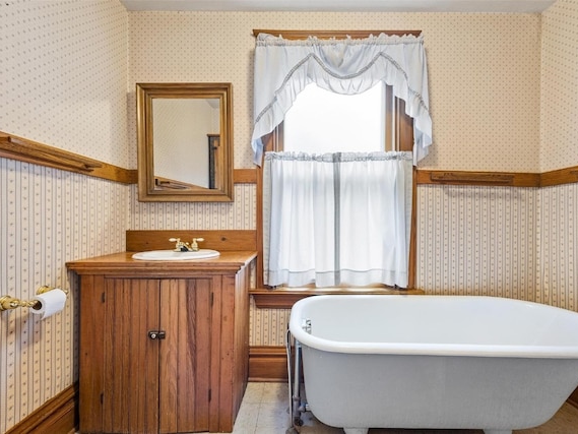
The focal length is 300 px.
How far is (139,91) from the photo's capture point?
1917 mm

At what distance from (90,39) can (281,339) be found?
2.02m

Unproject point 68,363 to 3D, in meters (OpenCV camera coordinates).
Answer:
(-1.04, 0.69, 1.46)

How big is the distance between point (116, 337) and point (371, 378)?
45.0 inches

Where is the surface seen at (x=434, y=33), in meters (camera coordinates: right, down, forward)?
(0.93, -1.18, 1.90)

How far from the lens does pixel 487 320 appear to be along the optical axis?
1690 millimetres

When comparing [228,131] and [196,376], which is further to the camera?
[228,131]

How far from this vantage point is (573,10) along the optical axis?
169 centimetres

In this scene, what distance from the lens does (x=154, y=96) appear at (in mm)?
1937

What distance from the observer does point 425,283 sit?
192 cm

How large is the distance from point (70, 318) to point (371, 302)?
5.06 feet

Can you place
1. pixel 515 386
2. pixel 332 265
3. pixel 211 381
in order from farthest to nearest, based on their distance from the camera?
1. pixel 332 265
2. pixel 211 381
3. pixel 515 386

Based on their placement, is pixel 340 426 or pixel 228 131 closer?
pixel 340 426

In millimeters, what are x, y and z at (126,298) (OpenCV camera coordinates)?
(-742, 372, 1404)

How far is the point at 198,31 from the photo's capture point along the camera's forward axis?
1.93 metres

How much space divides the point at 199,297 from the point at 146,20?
1.78 meters

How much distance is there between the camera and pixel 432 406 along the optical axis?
46.1 inches

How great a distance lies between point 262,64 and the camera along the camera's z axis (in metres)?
1.86

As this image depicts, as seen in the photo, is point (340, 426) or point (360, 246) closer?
point (340, 426)

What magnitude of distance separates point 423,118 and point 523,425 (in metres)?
1.58

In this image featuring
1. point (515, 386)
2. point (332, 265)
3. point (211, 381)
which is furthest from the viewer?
point (332, 265)

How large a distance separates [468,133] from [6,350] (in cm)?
255

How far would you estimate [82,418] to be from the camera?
1.42 meters
